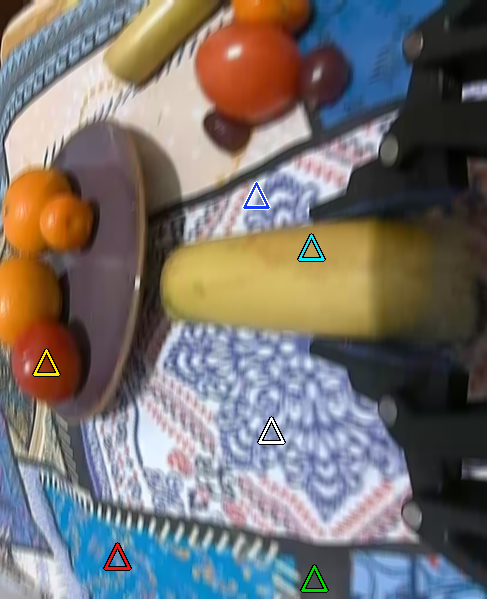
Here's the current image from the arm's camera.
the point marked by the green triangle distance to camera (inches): 5.1
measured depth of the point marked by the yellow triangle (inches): 7.1
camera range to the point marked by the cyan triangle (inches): 4.2
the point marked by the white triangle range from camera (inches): 5.7
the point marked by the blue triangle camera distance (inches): 5.9
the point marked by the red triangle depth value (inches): 8.3
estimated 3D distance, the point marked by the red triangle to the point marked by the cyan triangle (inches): 10.3
